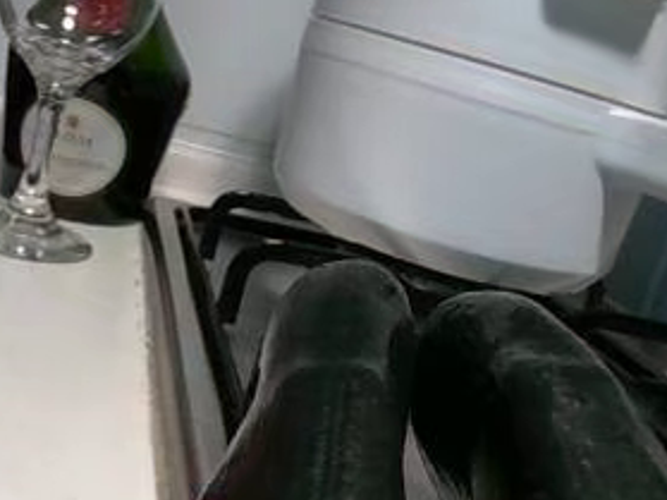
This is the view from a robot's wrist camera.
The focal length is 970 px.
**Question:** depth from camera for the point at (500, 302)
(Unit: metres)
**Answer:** 0.092 metres

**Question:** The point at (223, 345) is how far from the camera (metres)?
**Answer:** 0.364 metres

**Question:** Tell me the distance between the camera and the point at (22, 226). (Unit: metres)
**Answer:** 0.460 metres

